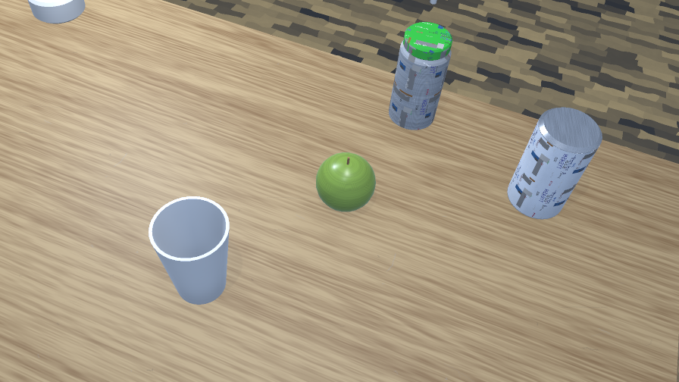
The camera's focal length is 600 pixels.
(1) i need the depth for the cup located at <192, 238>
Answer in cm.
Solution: 60
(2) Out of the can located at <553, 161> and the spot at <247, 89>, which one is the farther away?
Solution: spot at <247, 89>
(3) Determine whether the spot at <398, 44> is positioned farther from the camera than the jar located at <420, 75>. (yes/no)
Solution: Yes
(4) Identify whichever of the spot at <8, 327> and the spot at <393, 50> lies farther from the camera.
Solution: spot at <393, 50>
